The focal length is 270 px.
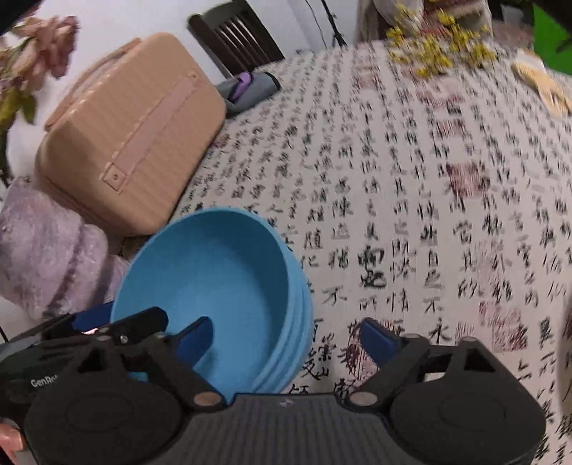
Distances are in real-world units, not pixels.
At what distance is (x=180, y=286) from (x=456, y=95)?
0.45 metres

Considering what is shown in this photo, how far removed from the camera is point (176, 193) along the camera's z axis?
38.1 cm

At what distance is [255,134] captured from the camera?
0.41 meters

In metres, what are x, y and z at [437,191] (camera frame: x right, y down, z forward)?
(0.157, -0.070, 0.242)

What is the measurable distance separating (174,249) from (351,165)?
0.728 ft

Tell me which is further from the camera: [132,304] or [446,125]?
[446,125]

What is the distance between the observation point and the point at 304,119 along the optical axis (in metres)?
0.38

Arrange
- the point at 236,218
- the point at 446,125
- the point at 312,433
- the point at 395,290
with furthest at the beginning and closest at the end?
1. the point at 446,125
2. the point at 395,290
3. the point at 236,218
4. the point at 312,433

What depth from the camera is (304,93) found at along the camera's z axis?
42.0 centimetres

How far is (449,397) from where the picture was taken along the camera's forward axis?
0.05 m

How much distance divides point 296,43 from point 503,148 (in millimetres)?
1617

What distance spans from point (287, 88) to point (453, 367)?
21.32 inches

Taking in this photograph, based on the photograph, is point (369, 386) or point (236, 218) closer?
point (369, 386)

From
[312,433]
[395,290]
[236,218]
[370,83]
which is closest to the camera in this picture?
[312,433]

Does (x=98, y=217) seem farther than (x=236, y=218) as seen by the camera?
Yes

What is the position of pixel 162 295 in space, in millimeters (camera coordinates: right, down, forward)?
(-98, 29, 191)

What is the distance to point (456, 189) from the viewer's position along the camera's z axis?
0.23m

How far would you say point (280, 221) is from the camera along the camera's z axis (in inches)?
11.92

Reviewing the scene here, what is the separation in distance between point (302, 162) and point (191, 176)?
0.687 ft

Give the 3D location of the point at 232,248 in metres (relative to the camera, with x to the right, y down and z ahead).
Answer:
(-0.039, -0.007, 0.188)

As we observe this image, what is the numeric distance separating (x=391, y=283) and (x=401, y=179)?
120 millimetres

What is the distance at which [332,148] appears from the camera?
0.33 m

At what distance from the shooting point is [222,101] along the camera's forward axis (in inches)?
17.26
